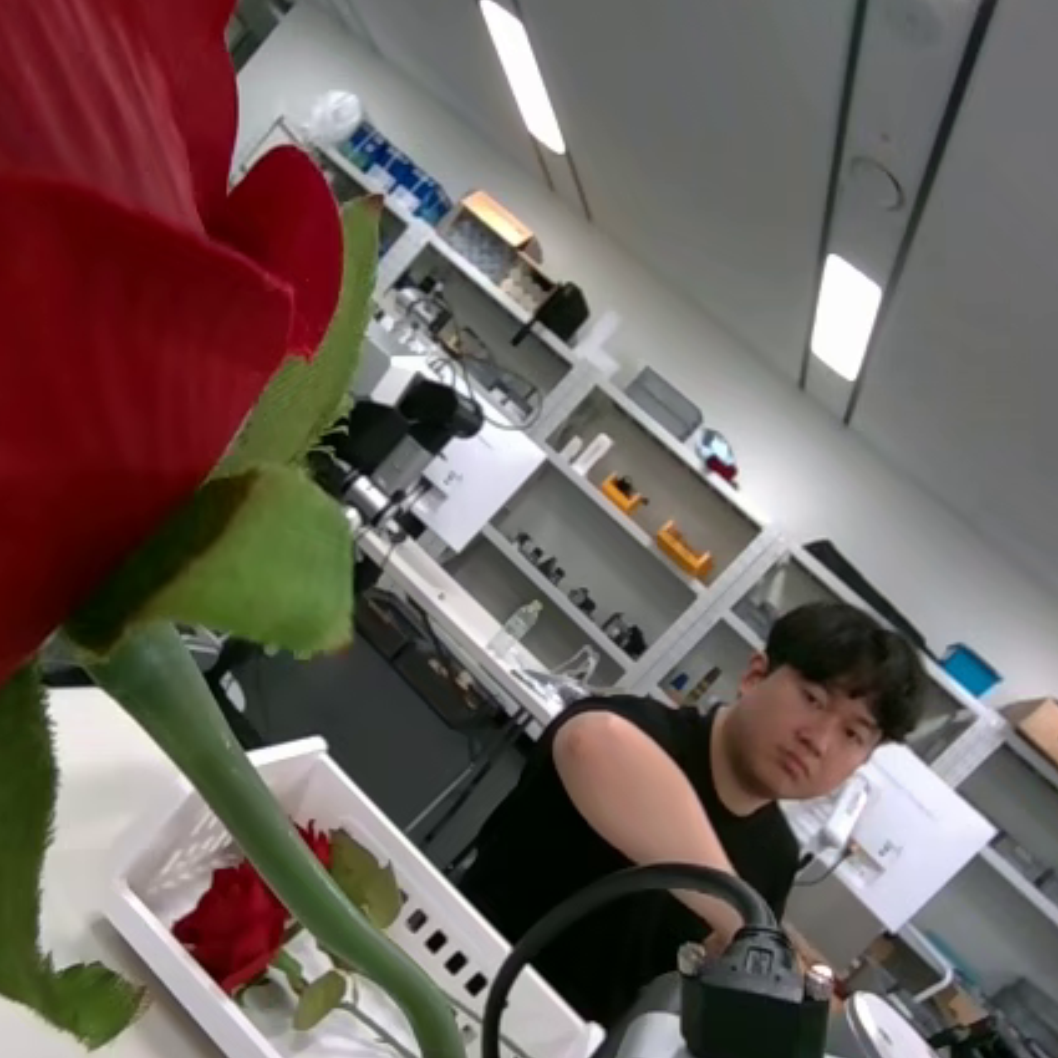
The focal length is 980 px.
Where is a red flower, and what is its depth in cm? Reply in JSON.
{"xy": [237, 927], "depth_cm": 67.8}
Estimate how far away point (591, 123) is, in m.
5.082
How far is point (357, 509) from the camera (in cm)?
221.5
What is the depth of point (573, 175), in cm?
588.4
